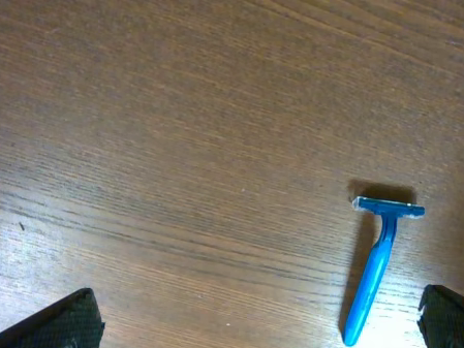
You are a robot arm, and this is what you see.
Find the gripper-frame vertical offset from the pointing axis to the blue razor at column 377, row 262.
6.4 cm down
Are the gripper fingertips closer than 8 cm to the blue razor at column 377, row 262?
no
